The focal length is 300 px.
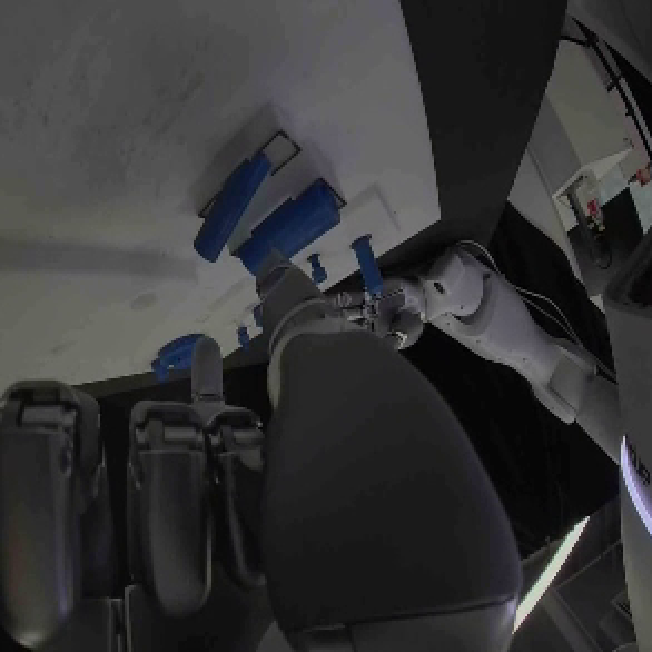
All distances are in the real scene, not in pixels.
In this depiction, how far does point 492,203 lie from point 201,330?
1.286 ft

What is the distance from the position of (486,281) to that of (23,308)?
543 millimetres

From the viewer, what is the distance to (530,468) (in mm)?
1109

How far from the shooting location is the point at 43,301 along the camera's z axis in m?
0.12

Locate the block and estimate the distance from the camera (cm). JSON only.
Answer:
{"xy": [292, 230], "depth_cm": 15.6}

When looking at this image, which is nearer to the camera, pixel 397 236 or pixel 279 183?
pixel 279 183

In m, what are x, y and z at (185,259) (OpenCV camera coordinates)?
(-0.090, -0.037, 0.181)

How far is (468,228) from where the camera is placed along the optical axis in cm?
42.6

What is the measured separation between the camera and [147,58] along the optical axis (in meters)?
0.07

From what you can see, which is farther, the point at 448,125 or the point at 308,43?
the point at 448,125

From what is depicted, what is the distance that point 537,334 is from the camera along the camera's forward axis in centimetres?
46.8

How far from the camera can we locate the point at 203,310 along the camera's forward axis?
271 millimetres

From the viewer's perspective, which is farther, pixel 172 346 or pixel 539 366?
pixel 539 366

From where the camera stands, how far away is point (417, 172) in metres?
0.22

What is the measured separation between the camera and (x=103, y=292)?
147mm

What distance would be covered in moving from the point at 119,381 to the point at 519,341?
629mm

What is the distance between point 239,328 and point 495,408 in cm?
121.6

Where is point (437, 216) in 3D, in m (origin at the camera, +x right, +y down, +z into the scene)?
(0.128, -0.101, 0.330)
